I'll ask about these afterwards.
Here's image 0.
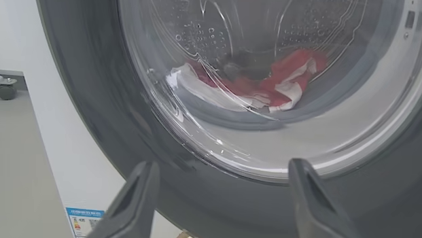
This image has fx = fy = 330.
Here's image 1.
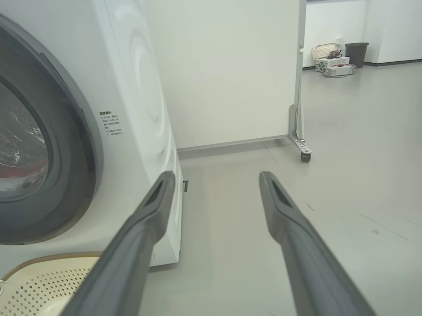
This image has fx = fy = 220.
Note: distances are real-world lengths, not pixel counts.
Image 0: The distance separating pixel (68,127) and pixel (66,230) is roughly 21 centimeters.
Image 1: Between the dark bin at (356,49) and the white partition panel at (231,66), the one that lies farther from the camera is the dark bin.
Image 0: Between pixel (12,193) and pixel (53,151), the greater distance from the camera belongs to pixel (12,193).
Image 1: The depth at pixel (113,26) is 36 centimeters.
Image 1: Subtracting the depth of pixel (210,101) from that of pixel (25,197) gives -52 centimeters.
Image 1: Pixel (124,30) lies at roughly 42 centimeters from the camera.
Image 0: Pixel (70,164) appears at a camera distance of 47 centimeters.
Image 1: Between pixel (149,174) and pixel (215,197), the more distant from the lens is pixel (215,197).
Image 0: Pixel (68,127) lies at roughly 43 centimeters from the camera.
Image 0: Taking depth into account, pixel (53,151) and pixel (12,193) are 21 centimeters apart.
